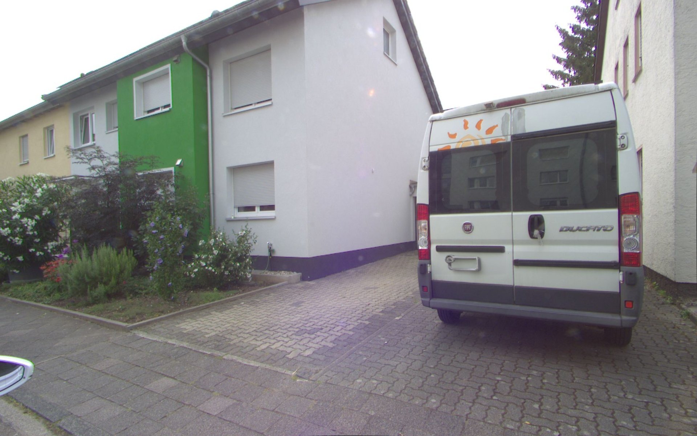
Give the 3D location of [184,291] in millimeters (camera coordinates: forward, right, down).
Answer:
(7176, -3305, 1286)

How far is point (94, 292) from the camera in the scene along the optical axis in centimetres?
616

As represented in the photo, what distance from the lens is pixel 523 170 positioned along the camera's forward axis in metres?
3.44

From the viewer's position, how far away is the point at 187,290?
23.5 ft

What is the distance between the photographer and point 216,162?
954 centimetres

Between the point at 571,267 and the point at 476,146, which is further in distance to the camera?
the point at 476,146

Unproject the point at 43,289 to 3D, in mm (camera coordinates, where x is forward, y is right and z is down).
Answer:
(7162, -6131, 1242)

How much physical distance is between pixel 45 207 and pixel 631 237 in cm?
1059

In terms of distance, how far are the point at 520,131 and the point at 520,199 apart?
631mm

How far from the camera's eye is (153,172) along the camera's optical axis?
8.91 metres

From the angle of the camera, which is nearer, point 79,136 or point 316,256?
point 316,256

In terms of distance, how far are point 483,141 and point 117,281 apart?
22.3ft

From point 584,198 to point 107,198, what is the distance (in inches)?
339

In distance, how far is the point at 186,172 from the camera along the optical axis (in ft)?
30.7

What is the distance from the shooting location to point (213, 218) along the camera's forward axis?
374 inches

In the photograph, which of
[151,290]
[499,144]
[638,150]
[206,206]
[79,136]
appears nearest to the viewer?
[638,150]

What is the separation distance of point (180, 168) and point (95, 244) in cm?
270

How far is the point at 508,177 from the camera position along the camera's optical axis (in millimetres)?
3438

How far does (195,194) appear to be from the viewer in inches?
299

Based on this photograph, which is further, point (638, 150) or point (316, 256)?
point (316, 256)

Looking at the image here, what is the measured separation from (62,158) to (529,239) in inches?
671

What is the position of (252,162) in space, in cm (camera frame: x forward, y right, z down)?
(885, -239, -149)

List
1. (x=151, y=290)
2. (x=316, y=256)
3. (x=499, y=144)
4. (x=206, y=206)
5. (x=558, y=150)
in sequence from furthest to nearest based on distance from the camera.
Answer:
(x=206, y=206) > (x=316, y=256) > (x=151, y=290) > (x=499, y=144) > (x=558, y=150)
